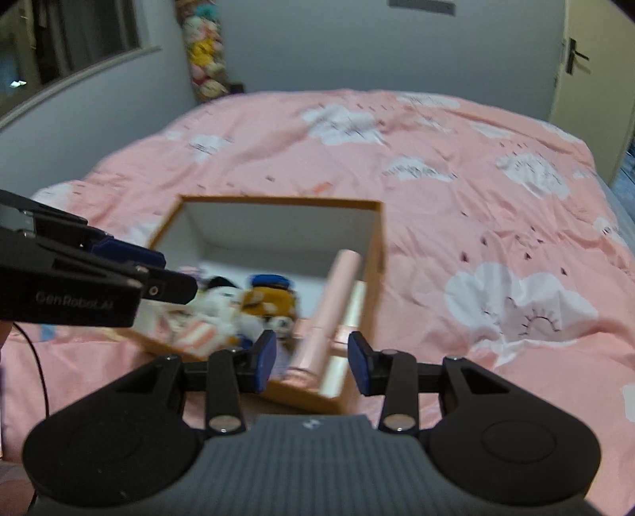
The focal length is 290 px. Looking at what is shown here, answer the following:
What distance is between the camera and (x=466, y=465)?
1.56 inches

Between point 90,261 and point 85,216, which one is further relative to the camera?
point 85,216

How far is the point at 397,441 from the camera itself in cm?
4.8

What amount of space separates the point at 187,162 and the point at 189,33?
1.660 m

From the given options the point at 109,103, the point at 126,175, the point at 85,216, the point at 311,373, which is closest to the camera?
the point at 311,373

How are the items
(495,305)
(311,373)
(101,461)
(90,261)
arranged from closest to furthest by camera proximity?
(101,461)
(90,261)
(311,373)
(495,305)

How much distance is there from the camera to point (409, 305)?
1.100 feet

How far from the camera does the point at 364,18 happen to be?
53.03 inches

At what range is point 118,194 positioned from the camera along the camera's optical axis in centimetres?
59.0

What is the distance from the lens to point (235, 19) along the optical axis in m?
1.481

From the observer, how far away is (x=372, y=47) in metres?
1.484

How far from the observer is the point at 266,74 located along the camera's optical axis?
5.913 feet

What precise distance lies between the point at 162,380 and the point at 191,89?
2372 millimetres

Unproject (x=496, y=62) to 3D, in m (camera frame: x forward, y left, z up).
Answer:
(1.261, -1.147, 1.281)

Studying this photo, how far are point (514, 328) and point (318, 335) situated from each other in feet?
0.840

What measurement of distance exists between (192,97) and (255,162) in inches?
70.41

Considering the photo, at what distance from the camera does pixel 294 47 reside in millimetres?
1601

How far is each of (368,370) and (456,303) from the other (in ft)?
0.902

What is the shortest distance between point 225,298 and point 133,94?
1736 mm

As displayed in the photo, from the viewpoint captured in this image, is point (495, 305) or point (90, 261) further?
point (495, 305)

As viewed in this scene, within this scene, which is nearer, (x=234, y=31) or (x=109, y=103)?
(x=109, y=103)

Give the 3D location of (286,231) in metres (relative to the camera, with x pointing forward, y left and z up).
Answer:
(0.398, 0.037, 0.047)

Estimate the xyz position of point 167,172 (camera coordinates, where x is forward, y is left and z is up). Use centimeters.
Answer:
(63.7, 36.0, 22.9)
